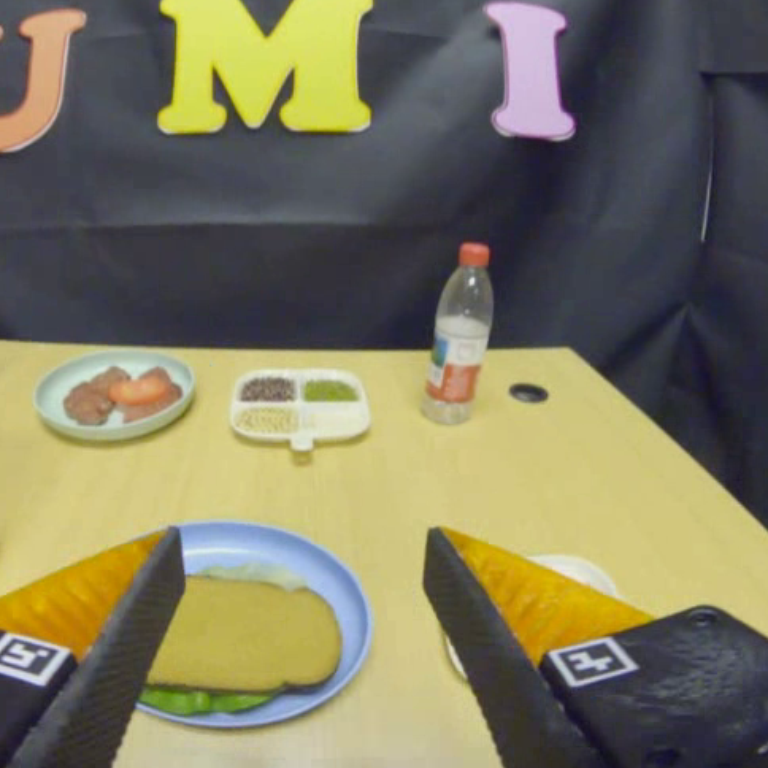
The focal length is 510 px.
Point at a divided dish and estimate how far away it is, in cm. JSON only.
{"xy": [302, 403], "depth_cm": 60.8}
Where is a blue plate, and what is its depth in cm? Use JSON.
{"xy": [334, 581], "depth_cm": 32.3}
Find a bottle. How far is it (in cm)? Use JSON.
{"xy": [462, 337], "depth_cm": 55.3}
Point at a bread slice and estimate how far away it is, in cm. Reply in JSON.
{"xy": [248, 635], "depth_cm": 26.0}
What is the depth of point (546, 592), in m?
0.095
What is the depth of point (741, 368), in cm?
75.2
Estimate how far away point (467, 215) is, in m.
0.869
